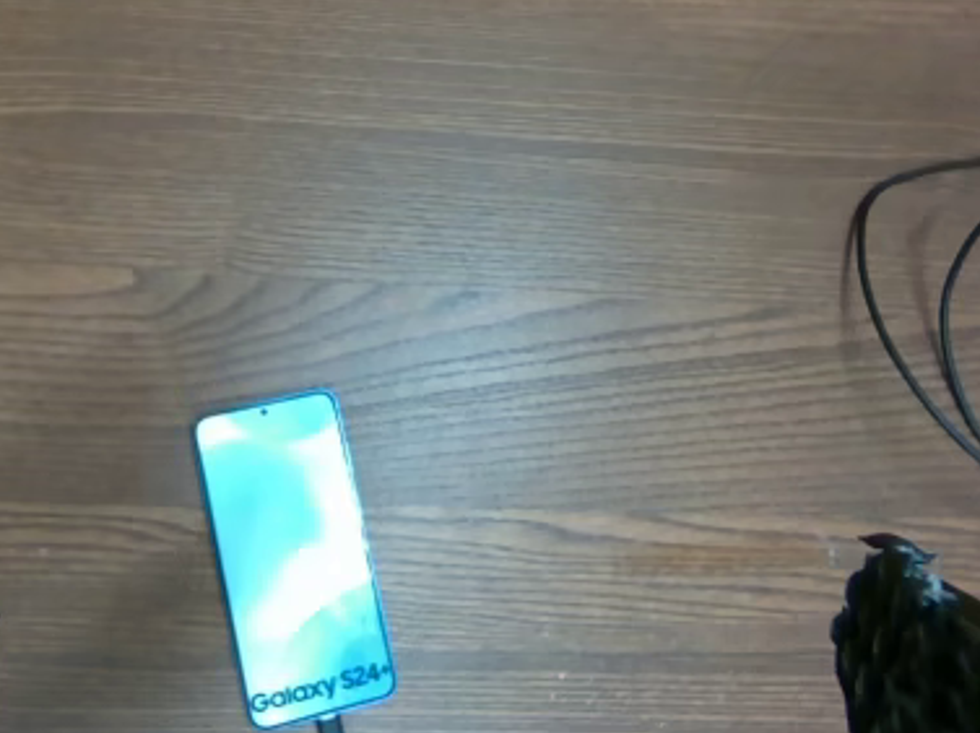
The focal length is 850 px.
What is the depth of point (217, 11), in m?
0.48
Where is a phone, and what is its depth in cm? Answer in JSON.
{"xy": [282, 492], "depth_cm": 43.2}
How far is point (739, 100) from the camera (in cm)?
51.8
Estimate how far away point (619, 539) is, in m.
0.46
